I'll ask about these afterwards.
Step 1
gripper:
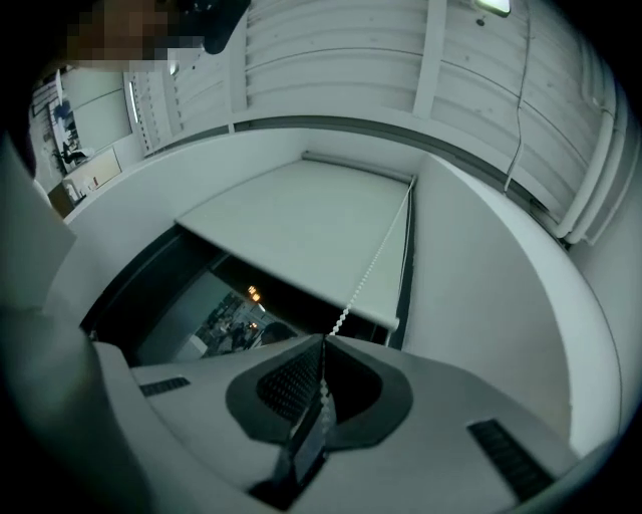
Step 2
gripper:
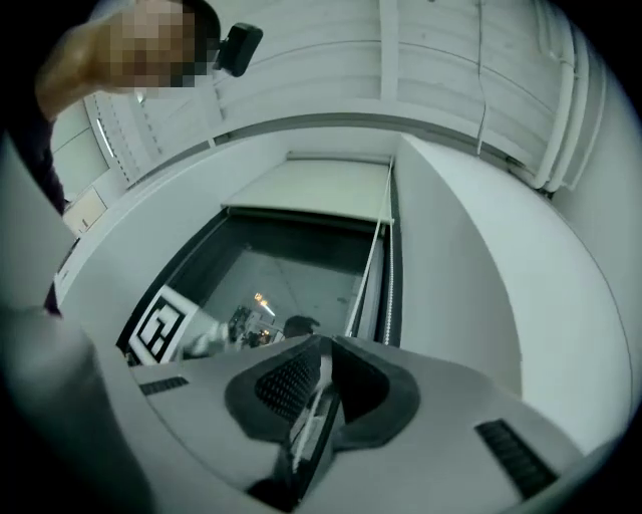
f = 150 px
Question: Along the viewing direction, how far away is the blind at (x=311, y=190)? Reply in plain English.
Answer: Relative to the camera, the blind at (x=311, y=190) sits at a depth of 62.2 cm.

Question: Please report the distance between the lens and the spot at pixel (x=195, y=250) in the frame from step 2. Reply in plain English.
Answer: The estimated depth of the spot at pixel (x=195, y=250) in the frame from step 2 from the camera is 45.5 cm.

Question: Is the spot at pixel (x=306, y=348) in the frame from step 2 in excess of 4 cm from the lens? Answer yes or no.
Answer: yes

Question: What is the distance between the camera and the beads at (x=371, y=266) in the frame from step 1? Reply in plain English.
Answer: The camera depth at the beads at (x=371, y=266) in the frame from step 1 is 33.5 cm.

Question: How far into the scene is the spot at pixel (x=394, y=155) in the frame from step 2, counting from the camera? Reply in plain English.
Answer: In camera coordinates, the spot at pixel (x=394, y=155) in the frame from step 2 has a depth of 81.6 cm.

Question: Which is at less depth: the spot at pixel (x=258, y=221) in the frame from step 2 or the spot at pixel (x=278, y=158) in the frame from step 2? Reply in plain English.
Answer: Between the spot at pixel (x=258, y=221) in the frame from step 2 and the spot at pixel (x=278, y=158) in the frame from step 2, the one more in the foreground is the spot at pixel (x=258, y=221) in the frame from step 2.

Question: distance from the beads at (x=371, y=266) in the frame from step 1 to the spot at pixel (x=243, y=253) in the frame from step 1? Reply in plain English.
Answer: The distance from the beads at (x=371, y=266) in the frame from step 1 to the spot at pixel (x=243, y=253) in the frame from step 1 is 29.7 cm.

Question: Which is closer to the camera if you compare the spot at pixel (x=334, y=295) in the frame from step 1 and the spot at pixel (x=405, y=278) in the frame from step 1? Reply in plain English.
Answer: From the camera's viewpoint, the closer of the spot at pixel (x=334, y=295) in the frame from step 1 and the spot at pixel (x=405, y=278) in the frame from step 1 is the spot at pixel (x=334, y=295) in the frame from step 1.

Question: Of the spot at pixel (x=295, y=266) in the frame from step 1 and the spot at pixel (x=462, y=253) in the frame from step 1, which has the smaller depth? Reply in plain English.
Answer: Of the spot at pixel (x=295, y=266) in the frame from step 1 and the spot at pixel (x=462, y=253) in the frame from step 1, nearest the camera position is the spot at pixel (x=462, y=253) in the frame from step 1.

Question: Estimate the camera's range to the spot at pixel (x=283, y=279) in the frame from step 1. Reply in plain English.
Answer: The distance between the lens and the spot at pixel (x=283, y=279) in the frame from step 1 is 29.7 cm.

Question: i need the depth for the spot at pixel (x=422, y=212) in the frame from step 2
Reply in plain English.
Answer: Measured from the camera, the spot at pixel (x=422, y=212) in the frame from step 2 is 28.5 cm away.

